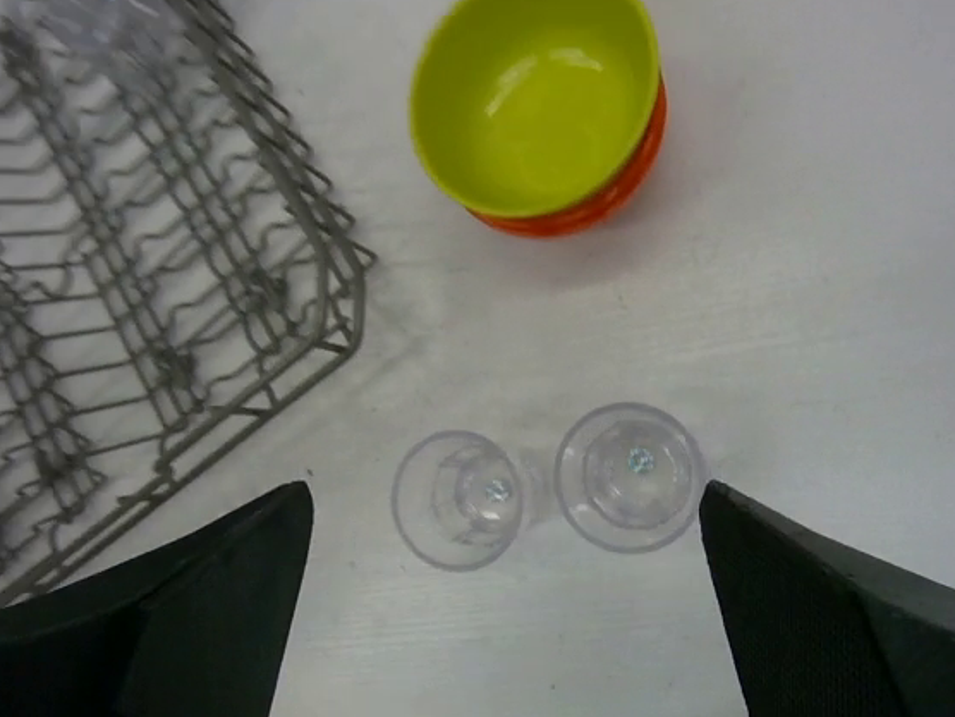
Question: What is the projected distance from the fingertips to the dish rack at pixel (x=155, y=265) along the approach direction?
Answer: Close to 10.6 inches.

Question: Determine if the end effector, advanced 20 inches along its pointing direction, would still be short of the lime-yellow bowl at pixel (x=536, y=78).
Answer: no

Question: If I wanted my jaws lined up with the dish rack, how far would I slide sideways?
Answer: It comes to 9.1 inches to the left.

